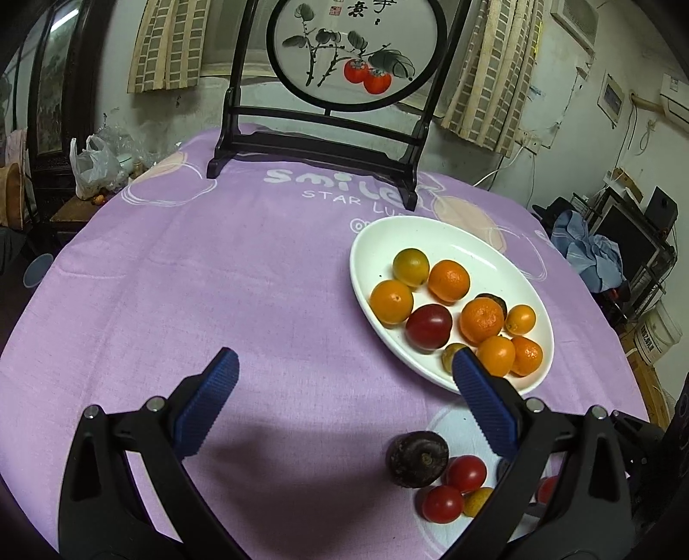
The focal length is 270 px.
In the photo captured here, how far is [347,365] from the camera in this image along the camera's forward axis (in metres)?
0.193

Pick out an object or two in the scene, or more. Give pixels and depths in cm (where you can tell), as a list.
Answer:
- white oval plate (370, 241): 28.1 cm
- plastic bag (93, 166)
- black-framed round painted screen (358, 48): 29.8 cm

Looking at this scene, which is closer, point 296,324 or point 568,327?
point 296,324

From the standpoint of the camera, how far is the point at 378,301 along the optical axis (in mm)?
206

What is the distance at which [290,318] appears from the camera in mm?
211

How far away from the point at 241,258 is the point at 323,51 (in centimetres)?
35.5

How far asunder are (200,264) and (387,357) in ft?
0.615

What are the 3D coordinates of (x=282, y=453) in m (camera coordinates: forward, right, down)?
(0.134, -0.039, 0.112)

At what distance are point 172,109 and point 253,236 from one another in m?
1.040

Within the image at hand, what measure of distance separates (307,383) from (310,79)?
43.7cm

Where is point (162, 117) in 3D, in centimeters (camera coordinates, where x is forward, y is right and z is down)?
(78.9, -78.6, -67.2)

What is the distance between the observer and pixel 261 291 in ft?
0.734

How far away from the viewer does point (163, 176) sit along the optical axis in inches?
12.36

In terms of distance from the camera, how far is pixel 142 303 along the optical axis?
0.174 m

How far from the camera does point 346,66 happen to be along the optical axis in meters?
0.324

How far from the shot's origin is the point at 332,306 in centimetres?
23.3

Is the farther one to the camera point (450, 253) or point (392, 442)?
point (450, 253)
